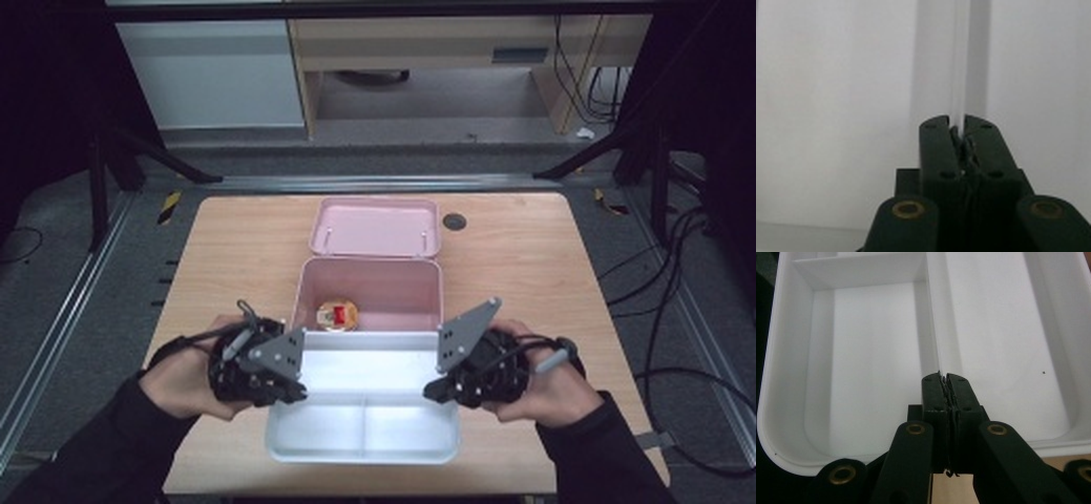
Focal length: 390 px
the surface at (889, 150) distance from viewpoint (m): 0.186
the surface at (1075, 192) camera range (m): 0.188
distance camera to the tray located at (833, 73) (m): 0.190
